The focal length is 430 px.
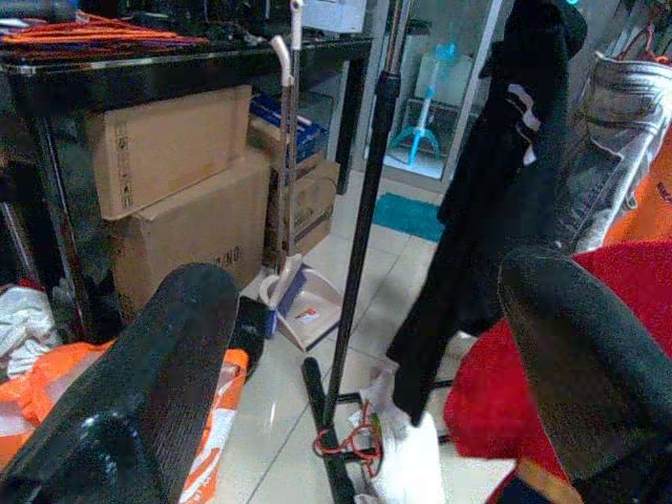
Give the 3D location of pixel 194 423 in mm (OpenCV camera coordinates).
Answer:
(-27, 32, 80)

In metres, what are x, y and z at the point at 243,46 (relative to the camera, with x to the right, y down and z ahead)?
(-0.213, -0.462, 0.943)

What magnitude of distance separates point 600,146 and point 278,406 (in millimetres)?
782

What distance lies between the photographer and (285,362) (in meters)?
1.04

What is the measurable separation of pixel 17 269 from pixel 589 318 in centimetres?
113.6

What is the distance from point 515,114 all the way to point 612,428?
0.54 meters

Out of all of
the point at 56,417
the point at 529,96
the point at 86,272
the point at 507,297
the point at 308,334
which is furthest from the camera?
the point at 308,334

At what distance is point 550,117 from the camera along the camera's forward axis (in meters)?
0.48

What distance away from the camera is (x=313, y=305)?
47.63 inches

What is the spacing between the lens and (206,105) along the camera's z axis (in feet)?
3.06

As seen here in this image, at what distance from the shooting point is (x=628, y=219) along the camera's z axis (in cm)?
68.6

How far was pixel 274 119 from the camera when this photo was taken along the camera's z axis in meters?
1.21

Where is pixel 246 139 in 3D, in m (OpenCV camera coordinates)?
(-0.255, -0.318, 1.174)

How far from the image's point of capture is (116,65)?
27.03 inches

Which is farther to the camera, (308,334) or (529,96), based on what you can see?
(308,334)

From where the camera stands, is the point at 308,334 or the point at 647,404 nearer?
the point at 647,404

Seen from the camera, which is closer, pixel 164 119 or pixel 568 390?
pixel 568 390

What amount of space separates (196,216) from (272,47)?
17.36 inches

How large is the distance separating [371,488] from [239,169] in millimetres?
767

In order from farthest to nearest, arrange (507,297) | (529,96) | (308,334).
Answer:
(308,334)
(529,96)
(507,297)

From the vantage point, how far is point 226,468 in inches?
32.15

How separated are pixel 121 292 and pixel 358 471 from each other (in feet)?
2.03

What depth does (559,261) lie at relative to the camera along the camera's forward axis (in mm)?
89
